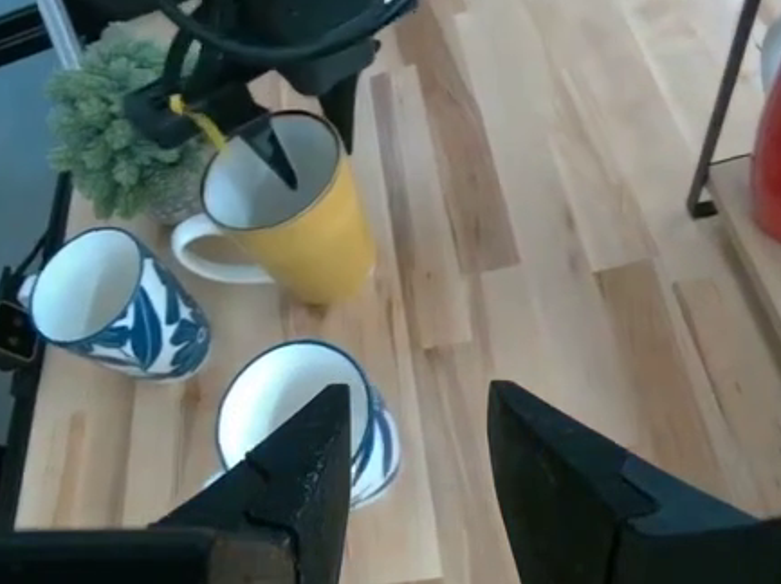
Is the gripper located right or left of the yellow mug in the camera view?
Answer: right
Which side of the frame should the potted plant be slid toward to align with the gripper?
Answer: right
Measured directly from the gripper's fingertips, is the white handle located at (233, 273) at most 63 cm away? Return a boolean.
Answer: true
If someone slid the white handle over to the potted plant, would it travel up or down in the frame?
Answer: up
